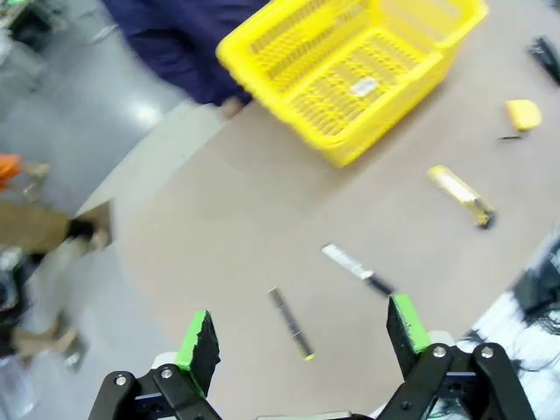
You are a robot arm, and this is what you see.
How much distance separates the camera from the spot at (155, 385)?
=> 9.0 cm
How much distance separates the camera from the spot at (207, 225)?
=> 58.8 cm
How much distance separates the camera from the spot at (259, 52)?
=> 47.6 cm
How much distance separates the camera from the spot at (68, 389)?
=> 159.3 cm
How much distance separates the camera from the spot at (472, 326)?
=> 42.6 cm
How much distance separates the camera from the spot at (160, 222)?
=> 62.1 cm
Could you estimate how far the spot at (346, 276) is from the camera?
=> 50.1 cm
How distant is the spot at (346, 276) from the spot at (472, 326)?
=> 23.4 cm
